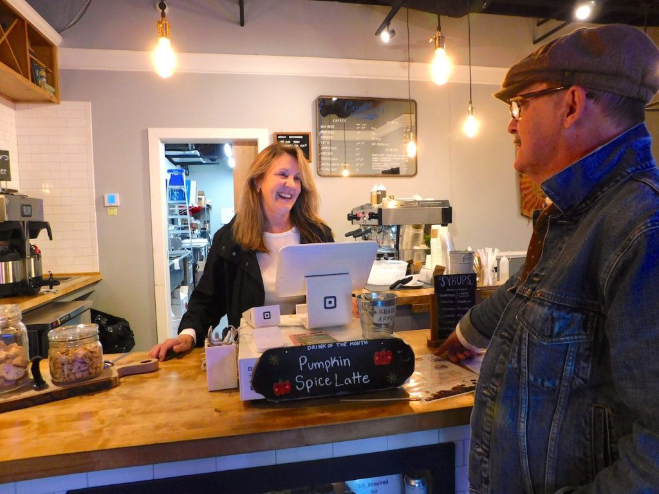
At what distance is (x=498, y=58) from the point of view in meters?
4.55

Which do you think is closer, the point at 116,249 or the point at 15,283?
the point at 15,283

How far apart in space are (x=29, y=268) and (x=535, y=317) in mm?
3022

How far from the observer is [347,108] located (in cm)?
416

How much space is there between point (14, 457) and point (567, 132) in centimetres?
125

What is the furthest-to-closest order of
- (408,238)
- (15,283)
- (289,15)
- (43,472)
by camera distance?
(289,15), (408,238), (15,283), (43,472)

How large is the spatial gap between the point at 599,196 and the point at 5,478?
1.25m

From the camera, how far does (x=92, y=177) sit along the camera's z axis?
12.3 ft

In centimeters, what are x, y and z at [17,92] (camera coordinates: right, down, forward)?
(-260, -128, 337)

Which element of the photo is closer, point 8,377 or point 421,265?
point 8,377

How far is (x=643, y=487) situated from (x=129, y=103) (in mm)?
4287

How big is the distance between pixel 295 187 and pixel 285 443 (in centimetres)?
132

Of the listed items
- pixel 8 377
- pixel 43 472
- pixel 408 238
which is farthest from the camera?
pixel 408 238

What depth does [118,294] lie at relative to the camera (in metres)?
3.85

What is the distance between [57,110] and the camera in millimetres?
3654

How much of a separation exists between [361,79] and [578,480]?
4.11 m

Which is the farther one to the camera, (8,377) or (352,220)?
(352,220)

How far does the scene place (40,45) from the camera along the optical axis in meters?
3.51

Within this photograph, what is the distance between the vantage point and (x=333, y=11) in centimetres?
411

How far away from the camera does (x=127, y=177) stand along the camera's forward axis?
3.81 meters

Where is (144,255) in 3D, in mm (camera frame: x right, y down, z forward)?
(-1767, 83, 3867)

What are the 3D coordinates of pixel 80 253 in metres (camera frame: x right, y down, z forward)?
(-2.32, 0.06, 3.77)

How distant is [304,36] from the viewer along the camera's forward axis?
4059mm
